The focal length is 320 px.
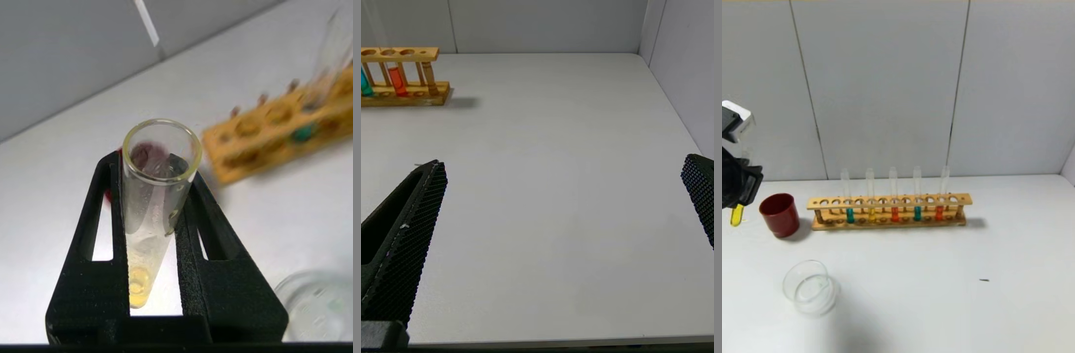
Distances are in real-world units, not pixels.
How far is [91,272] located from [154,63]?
1.494 ft

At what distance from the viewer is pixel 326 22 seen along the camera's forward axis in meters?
0.443

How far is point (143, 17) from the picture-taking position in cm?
41.0

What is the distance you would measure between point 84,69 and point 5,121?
6.45 inches

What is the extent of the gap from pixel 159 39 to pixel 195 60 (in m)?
0.062

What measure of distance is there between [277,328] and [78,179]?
425 mm

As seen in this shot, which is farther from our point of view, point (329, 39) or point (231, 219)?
point (329, 39)

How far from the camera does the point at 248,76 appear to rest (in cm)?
44.4

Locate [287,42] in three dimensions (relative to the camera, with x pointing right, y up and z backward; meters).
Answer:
(0.144, 0.178, -0.447)

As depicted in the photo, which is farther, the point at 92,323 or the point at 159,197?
the point at 159,197

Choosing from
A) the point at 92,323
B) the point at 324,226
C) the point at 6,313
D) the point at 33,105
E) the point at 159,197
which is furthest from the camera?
the point at 33,105

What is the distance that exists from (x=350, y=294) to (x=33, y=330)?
37.0 cm

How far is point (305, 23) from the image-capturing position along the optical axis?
45.0 cm

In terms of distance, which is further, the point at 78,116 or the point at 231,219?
the point at 78,116

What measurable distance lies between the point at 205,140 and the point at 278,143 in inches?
4.21

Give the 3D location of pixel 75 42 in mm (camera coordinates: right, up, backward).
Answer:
(-135, 180, -405)

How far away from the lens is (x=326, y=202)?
370 mm

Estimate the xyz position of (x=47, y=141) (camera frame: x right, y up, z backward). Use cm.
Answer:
(-21.6, 5.8, -50.2)

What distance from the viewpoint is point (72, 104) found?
19.81 inches

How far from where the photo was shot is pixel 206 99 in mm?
448

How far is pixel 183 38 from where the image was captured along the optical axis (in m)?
0.464

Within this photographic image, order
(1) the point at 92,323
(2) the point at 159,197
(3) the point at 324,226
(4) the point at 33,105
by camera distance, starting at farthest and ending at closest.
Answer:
(4) the point at 33,105, (3) the point at 324,226, (2) the point at 159,197, (1) the point at 92,323

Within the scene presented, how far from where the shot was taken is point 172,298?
0.370 meters
